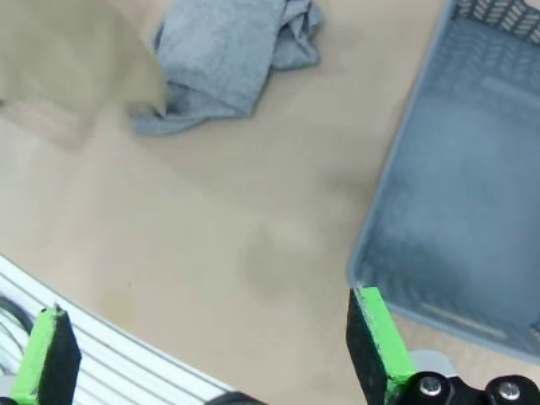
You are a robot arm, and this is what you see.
The spot at x=438, y=291 lies at a distance from the small heather grey garment @ x=231, y=44 of about 31.6 cm.
In the real scene, the spot at x=201, y=187 and the spot at x=299, y=54 are separated by 16.7 cm, point to point.
Along the camera's viewing axis, the small heather grey garment @ x=231, y=44 is 46.4 cm out.
Measured from the camera, the spot at x=299, y=54 is 46.5 cm away.
The spot at x=200, y=365 appears at a camera distance of 50.0 cm.
Of the spot at x=403, y=39 and the spot at x=170, y=396, the camera is farther from the spot at x=170, y=396.
The spot at x=466, y=372 is at a depth of 44.9 cm.
